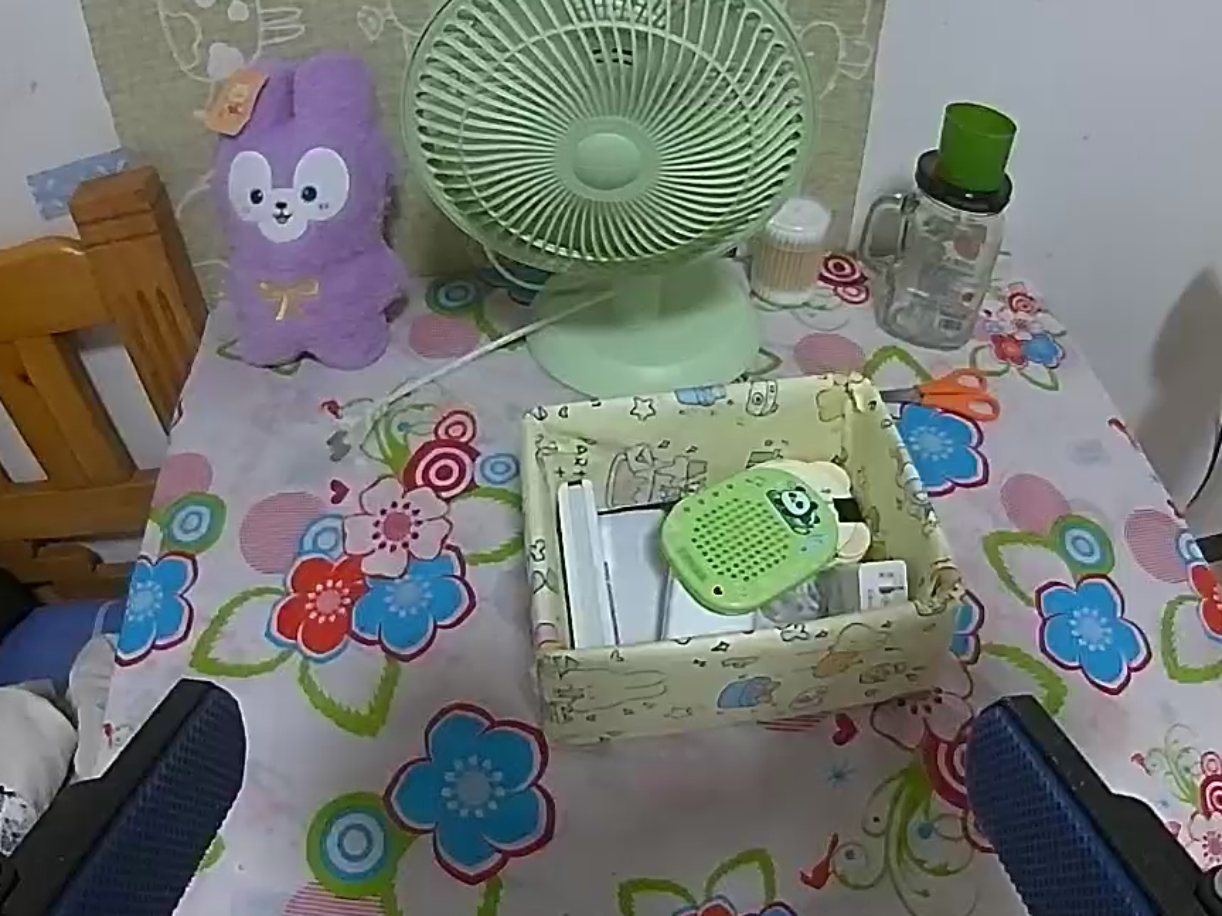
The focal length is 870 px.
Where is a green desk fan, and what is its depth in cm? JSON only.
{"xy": [609, 92], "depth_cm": 39.0}
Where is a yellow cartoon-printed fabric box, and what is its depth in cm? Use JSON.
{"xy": [642, 450], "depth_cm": 47.7}
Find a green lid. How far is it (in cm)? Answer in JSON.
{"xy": [972, 150], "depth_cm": 52.8}
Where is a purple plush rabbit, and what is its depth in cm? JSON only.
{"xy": [303, 181], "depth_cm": 55.1}
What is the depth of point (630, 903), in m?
0.369
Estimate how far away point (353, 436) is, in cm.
58.0
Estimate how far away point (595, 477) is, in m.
0.490
